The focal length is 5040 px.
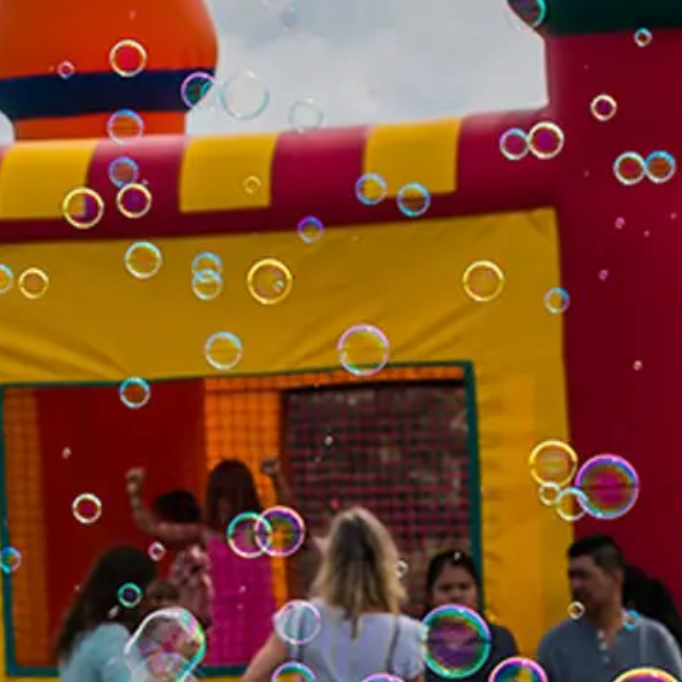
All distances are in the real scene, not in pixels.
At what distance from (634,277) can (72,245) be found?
1681 millimetres

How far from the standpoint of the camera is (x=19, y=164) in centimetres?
1387

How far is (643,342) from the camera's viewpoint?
13006 millimetres

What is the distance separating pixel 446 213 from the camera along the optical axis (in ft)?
43.4

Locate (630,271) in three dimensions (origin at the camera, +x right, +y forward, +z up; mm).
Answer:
(745, 12978, 179)

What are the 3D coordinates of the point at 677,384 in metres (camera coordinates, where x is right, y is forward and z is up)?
(0.87, 13.01, -0.11)

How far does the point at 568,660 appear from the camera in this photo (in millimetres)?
11998

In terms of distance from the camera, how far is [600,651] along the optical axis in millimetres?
11978

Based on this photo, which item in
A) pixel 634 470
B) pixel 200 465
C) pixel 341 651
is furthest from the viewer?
pixel 200 465

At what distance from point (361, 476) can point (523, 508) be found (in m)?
3.12

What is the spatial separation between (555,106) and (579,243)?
407mm

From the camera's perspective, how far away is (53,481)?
17072mm

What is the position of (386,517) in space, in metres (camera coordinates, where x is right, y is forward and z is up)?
(0.13, 14.68, -0.51)

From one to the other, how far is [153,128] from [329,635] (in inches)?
321

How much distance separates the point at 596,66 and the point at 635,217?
41 cm

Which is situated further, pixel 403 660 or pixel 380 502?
pixel 380 502

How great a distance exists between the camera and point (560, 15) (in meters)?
13.1

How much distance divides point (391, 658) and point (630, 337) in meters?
2.58

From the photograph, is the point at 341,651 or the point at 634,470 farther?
the point at 634,470

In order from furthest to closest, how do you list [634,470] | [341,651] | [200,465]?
[200,465] → [634,470] → [341,651]

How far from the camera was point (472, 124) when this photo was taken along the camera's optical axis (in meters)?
13.3

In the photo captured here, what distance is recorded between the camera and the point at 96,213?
45.1ft
